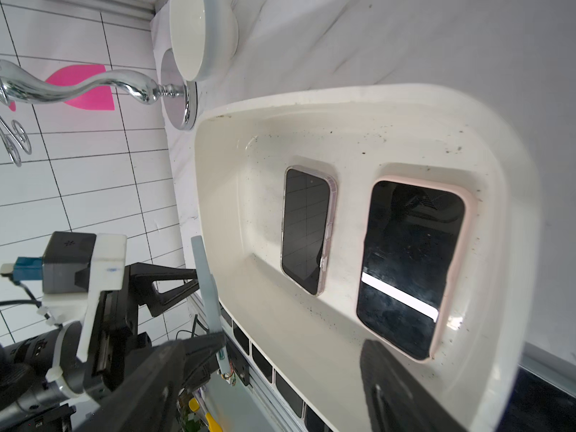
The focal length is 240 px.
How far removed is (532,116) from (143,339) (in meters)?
0.316

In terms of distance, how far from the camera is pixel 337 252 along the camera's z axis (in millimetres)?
285

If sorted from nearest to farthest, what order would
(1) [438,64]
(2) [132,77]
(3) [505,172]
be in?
(3) [505,172]
(1) [438,64]
(2) [132,77]

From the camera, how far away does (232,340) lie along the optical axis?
595 mm

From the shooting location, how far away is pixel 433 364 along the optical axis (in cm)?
22.6

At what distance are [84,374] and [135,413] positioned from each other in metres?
0.128

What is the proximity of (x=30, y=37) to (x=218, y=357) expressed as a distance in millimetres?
723

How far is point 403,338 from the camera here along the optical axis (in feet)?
0.758

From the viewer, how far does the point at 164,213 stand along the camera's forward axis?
73.6 centimetres

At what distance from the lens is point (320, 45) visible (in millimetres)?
245

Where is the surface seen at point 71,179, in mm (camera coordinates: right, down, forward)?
(-536, -85, 563)

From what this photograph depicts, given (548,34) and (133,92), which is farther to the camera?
(133,92)

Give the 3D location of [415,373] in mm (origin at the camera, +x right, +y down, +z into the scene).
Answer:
(121, 141, 240)

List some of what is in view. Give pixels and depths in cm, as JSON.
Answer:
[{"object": "white bowl", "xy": [202, 33], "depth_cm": 28.5}]

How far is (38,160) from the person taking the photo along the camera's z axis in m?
0.514

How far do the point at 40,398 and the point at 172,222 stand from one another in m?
0.632

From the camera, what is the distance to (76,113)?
54.2 cm

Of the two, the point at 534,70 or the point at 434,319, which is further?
the point at 434,319
